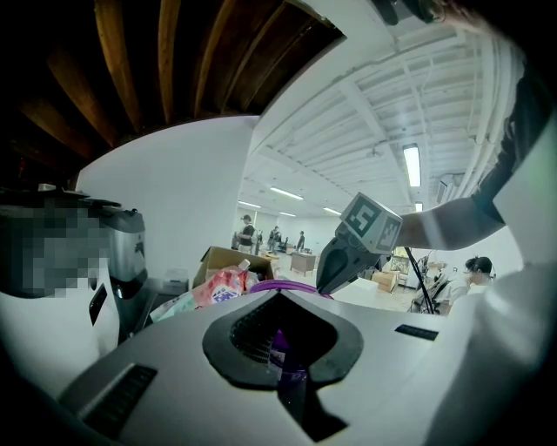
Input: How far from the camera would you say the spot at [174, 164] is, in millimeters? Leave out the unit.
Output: 978
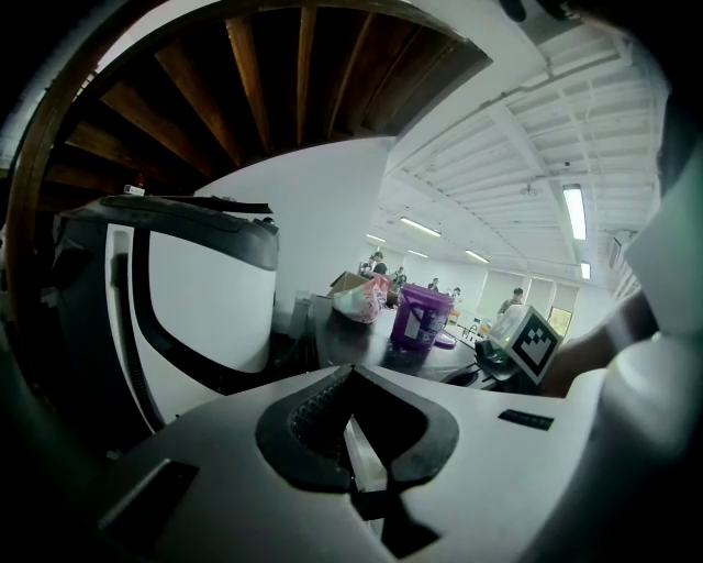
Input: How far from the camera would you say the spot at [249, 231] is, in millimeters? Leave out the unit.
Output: 326
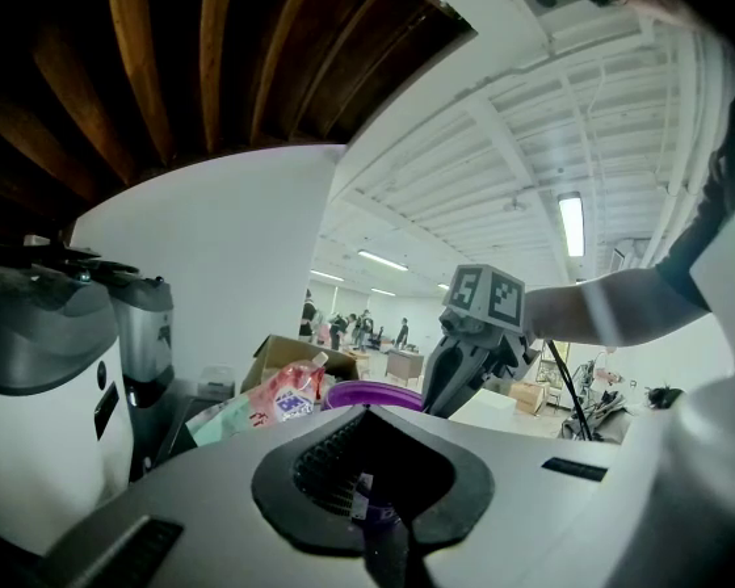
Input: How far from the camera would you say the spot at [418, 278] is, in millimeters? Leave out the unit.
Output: 4824
